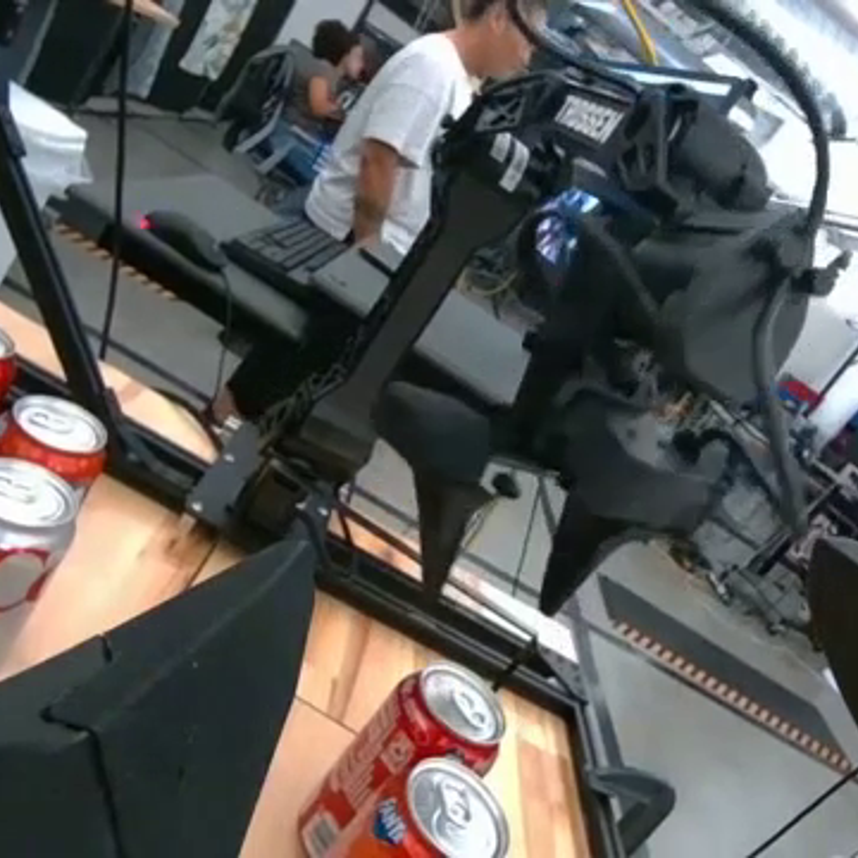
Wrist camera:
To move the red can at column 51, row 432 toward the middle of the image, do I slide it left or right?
right

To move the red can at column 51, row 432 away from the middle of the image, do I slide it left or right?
left

